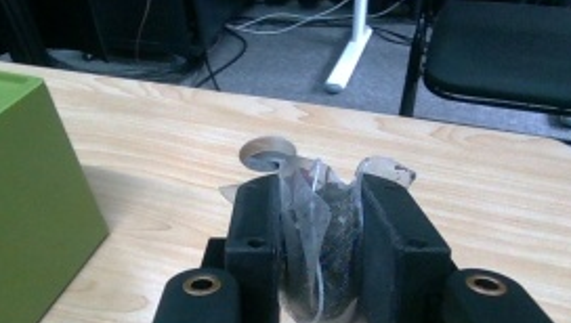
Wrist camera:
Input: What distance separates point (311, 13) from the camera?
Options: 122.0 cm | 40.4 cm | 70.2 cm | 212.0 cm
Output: 212.0 cm
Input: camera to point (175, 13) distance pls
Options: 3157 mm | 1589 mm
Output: 1589 mm
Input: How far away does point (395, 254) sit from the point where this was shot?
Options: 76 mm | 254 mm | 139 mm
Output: 76 mm
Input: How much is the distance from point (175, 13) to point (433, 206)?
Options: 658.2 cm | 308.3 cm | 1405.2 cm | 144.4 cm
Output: 144.4 cm
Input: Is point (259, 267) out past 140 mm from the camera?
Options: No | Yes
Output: No
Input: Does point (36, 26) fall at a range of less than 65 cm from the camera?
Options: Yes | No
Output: No
